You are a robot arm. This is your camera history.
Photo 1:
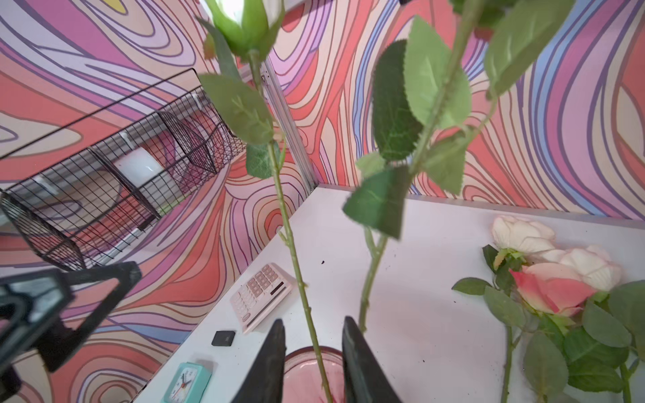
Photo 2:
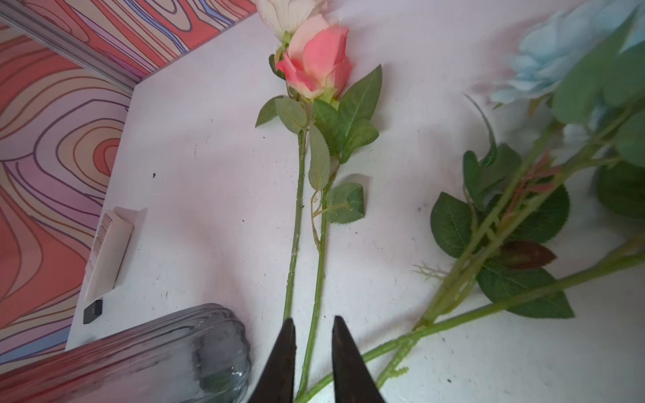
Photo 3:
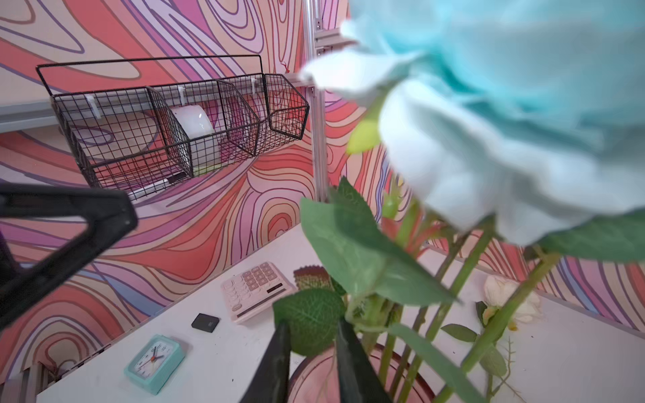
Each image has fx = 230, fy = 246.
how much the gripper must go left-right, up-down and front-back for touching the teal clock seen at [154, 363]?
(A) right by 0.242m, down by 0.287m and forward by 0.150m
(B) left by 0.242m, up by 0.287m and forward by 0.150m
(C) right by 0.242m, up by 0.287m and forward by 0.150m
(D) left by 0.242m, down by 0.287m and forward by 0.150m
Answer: (D)
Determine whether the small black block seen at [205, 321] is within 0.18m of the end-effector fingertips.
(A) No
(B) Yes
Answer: (A)
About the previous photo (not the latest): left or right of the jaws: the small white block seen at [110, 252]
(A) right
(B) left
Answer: (B)
